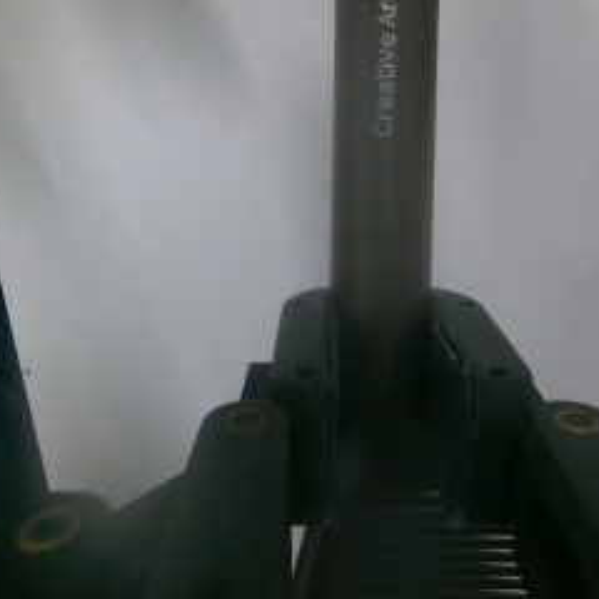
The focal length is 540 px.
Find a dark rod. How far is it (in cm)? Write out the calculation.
Position in the image: (385, 28)
Opposite edges: (336, 213), (430, 215)
Apparent size = sqrt((430 - 336)^2 + (215 - 213)^2) = 94 px
Real size ≈ 1.4 cm
Depth = focal length * real size / apparent size = 540 * 1.4 / 94 = 8.0 cm
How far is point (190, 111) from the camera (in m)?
0.19
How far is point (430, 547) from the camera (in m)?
0.08
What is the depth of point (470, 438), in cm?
7.4
